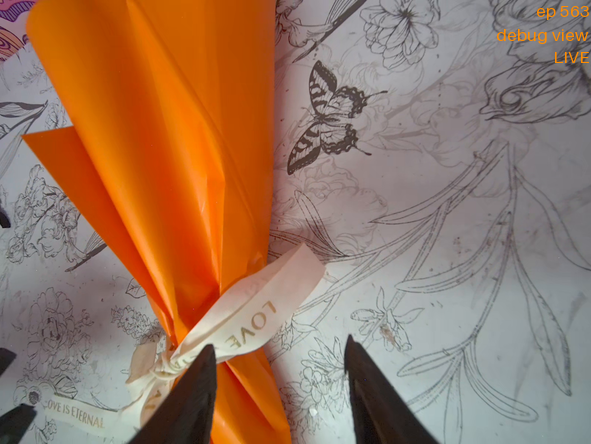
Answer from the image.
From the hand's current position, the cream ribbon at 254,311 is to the left.
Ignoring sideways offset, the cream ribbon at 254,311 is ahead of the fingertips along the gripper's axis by 4.8 cm.
